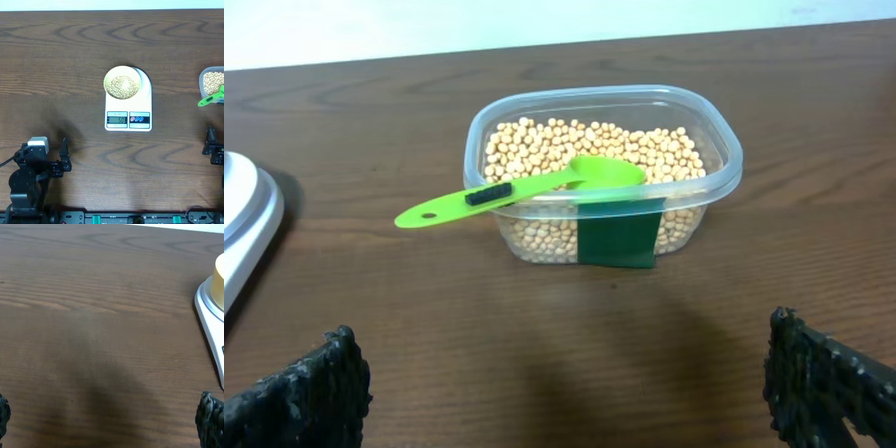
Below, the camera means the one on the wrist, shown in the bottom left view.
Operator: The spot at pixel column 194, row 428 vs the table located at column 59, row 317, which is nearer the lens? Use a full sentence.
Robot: In the comparison between the spot at pixel column 194, row 428 and the table located at column 59, row 317, the closer to the camera is the spot at pixel column 194, row 428.
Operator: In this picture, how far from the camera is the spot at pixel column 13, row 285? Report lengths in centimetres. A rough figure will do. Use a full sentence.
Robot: The estimated depth of the spot at pixel column 13, row 285 from the camera is 33 cm.
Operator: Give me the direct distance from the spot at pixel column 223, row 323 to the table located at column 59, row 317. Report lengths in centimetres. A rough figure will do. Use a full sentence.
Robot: Measured point to point, the spot at pixel column 223, row 323 and the table located at column 59, row 317 are 23 cm apart.
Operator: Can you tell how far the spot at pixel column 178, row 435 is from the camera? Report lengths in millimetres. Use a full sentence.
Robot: The spot at pixel column 178, row 435 appears at a camera distance of 206 mm.
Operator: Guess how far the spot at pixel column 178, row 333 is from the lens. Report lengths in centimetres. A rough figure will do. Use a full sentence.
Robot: The spot at pixel column 178, row 333 sits 30 cm from the camera.
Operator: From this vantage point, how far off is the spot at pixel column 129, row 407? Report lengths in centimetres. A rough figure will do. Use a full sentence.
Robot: From where the picture was taken, the spot at pixel column 129, row 407 is about 22 cm away.
